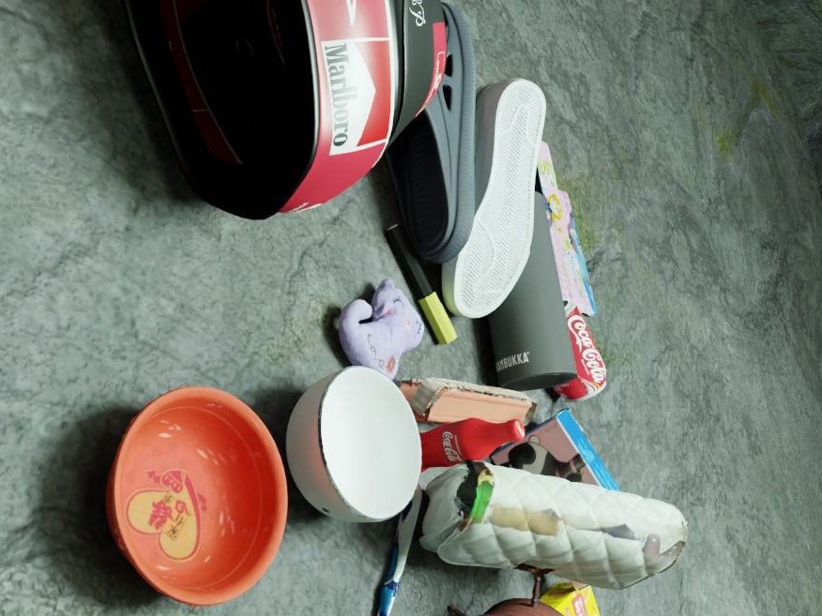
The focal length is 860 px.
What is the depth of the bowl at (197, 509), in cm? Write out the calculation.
Opposite edges: (197, 386), (197, 605)
Actual size across the view ≈ 13.5 cm
Apparent size = 605 − 386 = 219 px
Distance from the camera = focal length × actual size ÷ apparent size = 860 × 13.5 ÷ 219 = 53.0 cm
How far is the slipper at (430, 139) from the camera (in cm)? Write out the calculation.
Opposite edges: (445, 3), (443, 263)
Actual size across the view ≈ 25.4 cm
Apparent size = √((445 − 443)² + (263 − 3)²) = 260 px
Distance from the camera = focal length × actual size ÷ apparent size = 860 × 25.4 ÷ 260 = 84.0 cm
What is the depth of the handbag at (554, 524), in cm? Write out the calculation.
Opposite edges: (426, 507), (684, 547)
Actual size across the view ≈ 21.6 cm
Apparent size = √((684 − 426)² + (547 − 507)²) = 261 px
Distance from the camera = focal length × actual size ÷ apparent size = 860 × 21.6 ÷ 261 = 71.2 cm
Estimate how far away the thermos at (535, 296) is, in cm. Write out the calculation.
Opposite edges: (535, 191), (570, 380)
Actual size across the view ≈ 20.6 cm
Apparent size = √((570 − 535)² + (380 − 191)²) = 192 px
Distance from the camera = focal length × actual size ÷ apparent size = 860 × 20.6 ÷ 192 = 92.3 cm
